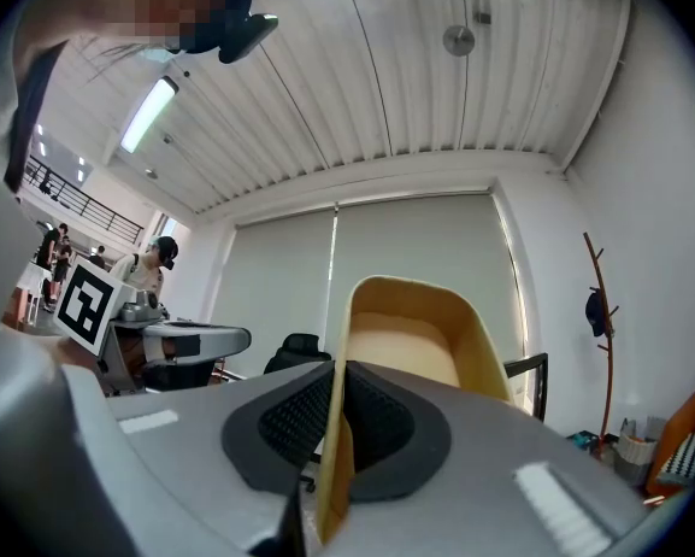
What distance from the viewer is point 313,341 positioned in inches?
54.04

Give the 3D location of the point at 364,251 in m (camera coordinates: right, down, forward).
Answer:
(0.166, -0.267, 1.782)

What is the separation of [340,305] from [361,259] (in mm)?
486

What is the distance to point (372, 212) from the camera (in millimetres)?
1900

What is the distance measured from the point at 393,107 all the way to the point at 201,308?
309.0 centimetres

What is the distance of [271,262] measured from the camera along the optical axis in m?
2.096

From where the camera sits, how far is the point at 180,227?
3076mm

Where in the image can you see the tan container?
(411, 330)

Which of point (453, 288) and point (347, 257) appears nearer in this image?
point (453, 288)

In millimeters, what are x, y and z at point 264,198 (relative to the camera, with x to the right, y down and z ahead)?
(-1107, -1067, 2191)

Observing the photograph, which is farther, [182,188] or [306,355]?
[182,188]

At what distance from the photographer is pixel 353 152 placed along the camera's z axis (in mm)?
1701

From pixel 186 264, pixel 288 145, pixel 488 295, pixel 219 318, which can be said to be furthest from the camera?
pixel 186 264

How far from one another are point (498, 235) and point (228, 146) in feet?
9.780

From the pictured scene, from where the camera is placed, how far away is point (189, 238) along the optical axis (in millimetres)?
2730

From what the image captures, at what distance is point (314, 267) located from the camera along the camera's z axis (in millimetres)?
1892

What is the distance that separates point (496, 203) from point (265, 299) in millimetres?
2679

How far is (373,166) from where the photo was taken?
175.8 centimetres
